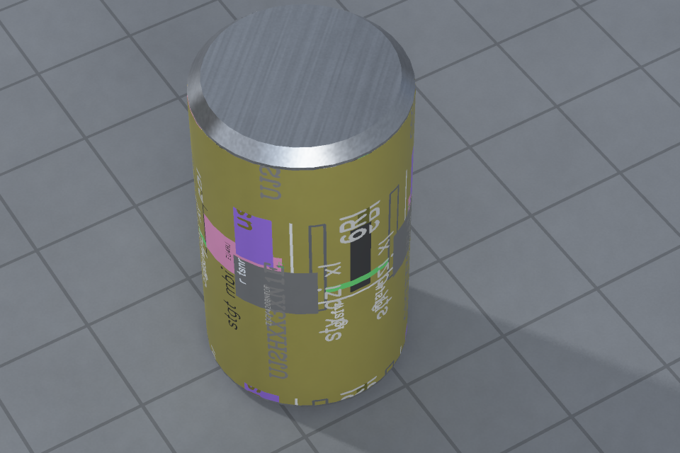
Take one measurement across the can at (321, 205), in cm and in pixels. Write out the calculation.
Real size: about 6.4 cm
Edge pixels: (196, 205), (411, 205)
Size in the image = 411 - 196 = 215 px
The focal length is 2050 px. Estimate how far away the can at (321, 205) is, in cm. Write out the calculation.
Depth = focal length * real size / size in the image = 2050 * 6.4 / 215 = 61.0 cm
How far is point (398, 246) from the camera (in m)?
0.623
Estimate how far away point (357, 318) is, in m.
0.629
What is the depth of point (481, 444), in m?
0.652
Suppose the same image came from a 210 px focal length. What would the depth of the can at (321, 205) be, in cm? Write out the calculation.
Depth = focal length * real size / size in the image = 210 * 6.4 / 215 = 6.3 cm
